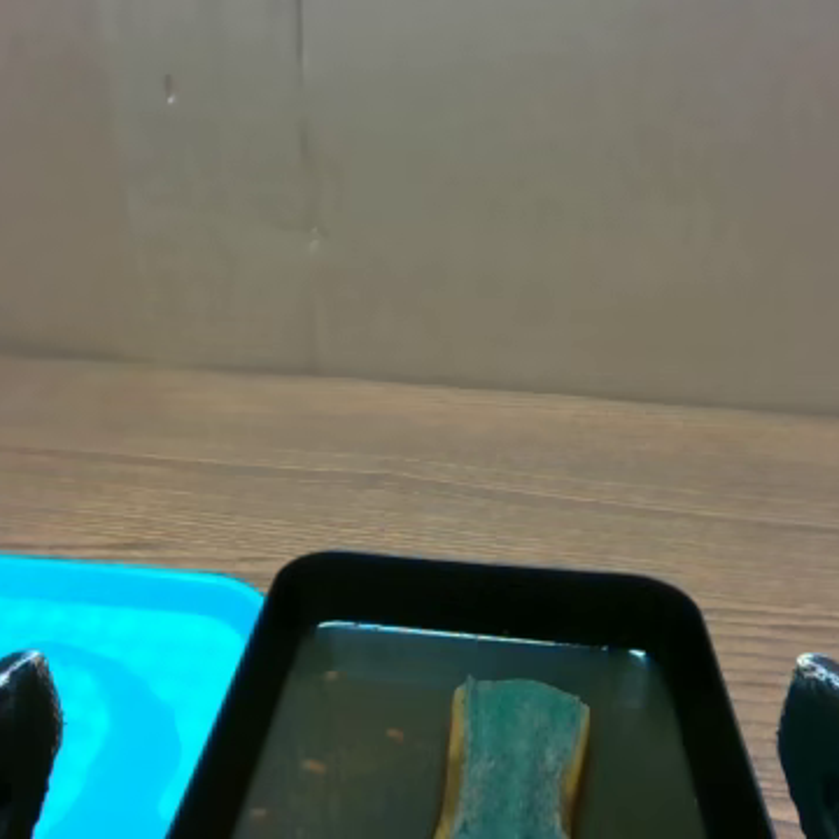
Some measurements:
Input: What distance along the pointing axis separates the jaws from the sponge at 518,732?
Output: Around 12.7 cm forward.
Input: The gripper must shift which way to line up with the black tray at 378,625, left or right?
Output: Left, no doubt.
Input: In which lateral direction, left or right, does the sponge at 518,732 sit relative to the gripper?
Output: Should be right.
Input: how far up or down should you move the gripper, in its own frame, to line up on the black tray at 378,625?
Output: Shift 17.1 cm down.
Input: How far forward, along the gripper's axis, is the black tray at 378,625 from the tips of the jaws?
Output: 21.6 cm in the pointing direction.
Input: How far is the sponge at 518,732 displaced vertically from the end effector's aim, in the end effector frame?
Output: That's 14.4 cm down, gripper frame.
